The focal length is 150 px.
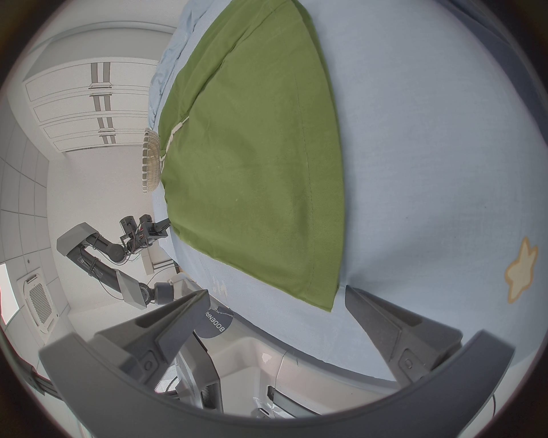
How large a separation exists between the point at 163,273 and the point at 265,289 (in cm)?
352.4

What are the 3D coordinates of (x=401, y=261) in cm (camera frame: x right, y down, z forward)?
(7.3, 2.4, 6.6)

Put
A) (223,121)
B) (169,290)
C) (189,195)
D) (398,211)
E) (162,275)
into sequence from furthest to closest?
(162,275)
(169,290)
(189,195)
(223,121)
(398,211)

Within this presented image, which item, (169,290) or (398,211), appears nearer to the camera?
(398,211)

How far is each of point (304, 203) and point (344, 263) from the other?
48mm

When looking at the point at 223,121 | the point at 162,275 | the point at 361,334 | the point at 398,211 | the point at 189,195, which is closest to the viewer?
the point at 398,211

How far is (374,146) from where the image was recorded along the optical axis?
0.07 m

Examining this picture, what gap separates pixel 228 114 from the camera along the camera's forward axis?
130mm

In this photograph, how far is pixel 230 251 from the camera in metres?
0.17

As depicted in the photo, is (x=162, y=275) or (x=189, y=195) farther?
(x=162, y=275)

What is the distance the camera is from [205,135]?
16.0 cm

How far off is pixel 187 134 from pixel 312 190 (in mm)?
229

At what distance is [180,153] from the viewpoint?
21.4 centimetres

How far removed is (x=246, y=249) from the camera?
0.467 feet

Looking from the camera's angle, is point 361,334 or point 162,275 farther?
point 162,275

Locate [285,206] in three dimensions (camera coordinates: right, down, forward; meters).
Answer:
(0.009, -0.009, 0.103)

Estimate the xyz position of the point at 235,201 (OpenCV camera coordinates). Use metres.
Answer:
(-0.037, -0.018, 0.142)

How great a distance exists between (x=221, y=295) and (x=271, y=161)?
24.9 centimetres

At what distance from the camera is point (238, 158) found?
129 mm

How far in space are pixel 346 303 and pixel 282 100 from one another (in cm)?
14.9

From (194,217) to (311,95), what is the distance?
0.690 feet

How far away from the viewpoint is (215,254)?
0.19 meters

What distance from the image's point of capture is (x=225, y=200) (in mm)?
154
